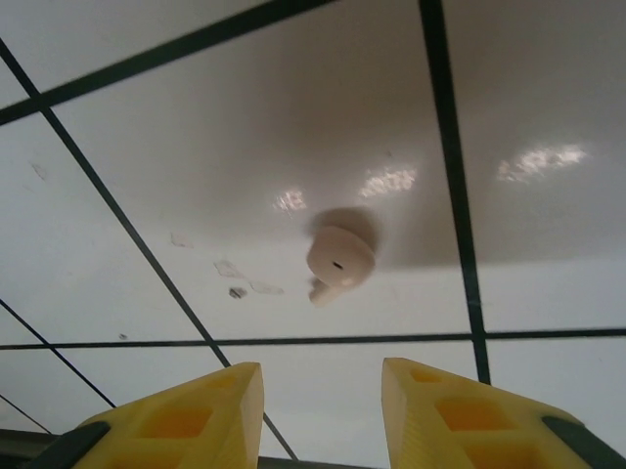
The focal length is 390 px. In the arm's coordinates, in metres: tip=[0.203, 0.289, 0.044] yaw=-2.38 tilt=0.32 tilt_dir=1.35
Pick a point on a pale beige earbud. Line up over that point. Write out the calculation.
Pale beige earbud: at (339, 258)
Where the gripper would land: (345, 296)
Offset right in the image: about -0.002 m
Offset up in the image: about 0.017 m
Image right, in the arm's axes = (cos(yaw), sin(yaw)) = (cos(-2.38), sin(-2.38)) = (-0.724, -0.690)
Image up, in the arm's axes = (-sin(yaw), cos(yaw)) = (0.690, -0.724)
Move = offset right * image right + offset up * image up = -0.002 * (-0.724, -0.690) + 0.017 * (0.690, -0.724) = (0.013, -0.011) m
Goal = tip + move = (0.203, 0.289) + (0.013, -0.011) = (0.216, 0.278) m
Distance to move = sqrt(0.013^2 + (-0.011)^2) = 0.017 m
Lined up to begin with (within 0.02 m)? 0.017 < 0.02, so yes
